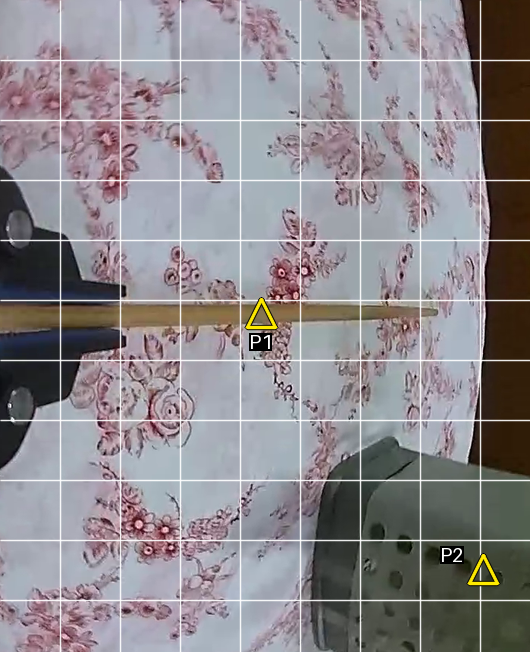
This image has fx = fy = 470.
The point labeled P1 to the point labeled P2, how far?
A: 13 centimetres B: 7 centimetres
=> A
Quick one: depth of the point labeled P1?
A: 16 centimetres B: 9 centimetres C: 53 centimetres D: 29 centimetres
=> A
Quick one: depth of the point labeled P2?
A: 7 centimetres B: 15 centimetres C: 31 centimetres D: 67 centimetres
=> B
